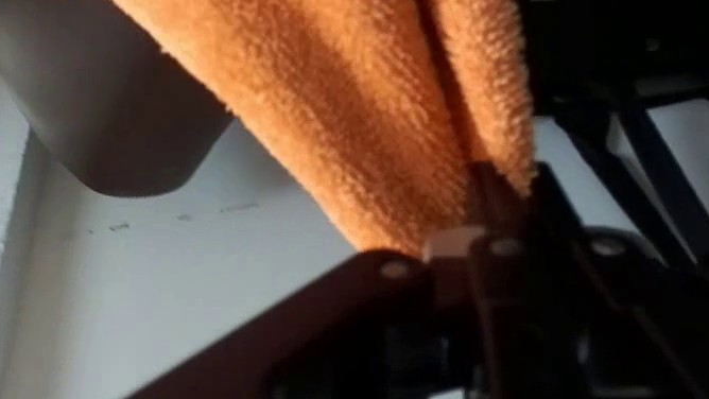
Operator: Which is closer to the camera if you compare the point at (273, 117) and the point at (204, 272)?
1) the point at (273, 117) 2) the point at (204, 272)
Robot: 1)
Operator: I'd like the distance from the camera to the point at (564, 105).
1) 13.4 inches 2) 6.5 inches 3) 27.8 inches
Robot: 3)
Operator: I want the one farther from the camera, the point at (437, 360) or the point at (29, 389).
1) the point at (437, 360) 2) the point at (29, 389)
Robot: 2)
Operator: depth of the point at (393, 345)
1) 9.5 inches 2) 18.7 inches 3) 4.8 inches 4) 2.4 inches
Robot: 3)
